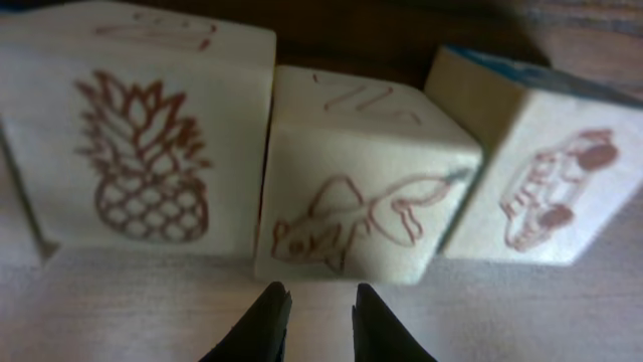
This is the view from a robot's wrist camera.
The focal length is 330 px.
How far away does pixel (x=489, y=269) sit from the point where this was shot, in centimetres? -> Around 10.7 cm.
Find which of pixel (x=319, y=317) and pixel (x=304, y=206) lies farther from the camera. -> Pixel (x=319, y=317) is farther.
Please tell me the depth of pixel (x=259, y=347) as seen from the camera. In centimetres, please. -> Looks like 6.1 cm.
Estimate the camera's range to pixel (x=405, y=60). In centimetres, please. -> The camera is 6.7 cm from pixel (x=405, y=60).
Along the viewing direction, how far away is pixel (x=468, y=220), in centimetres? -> It's 5.3 cm away.
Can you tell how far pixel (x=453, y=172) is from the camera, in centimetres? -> 4.7 cm or so.
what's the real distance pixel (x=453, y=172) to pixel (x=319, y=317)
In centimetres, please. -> Approximately 8.4 cm.
